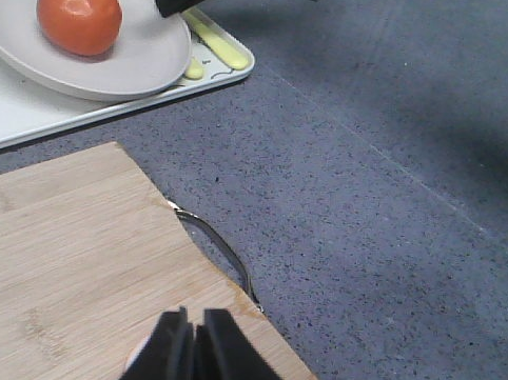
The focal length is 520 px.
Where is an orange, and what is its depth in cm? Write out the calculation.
Location: (82, 23)
Edge pixels: (40, 25), (120, 25)
Span in pixels = 120 - 40 = 80 px
Real span ≈ 6.8 cm
Depth = focal length · real span / span in pixels = 520 · 6.8 / 80 = 44.2 cm
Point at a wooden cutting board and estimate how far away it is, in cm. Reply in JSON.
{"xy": [12, 288], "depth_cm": 29.9}
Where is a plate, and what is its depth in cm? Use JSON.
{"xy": [150, 53], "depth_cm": 49.7}
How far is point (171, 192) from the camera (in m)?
0.393
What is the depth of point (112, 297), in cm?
30.4
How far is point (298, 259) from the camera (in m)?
0.365
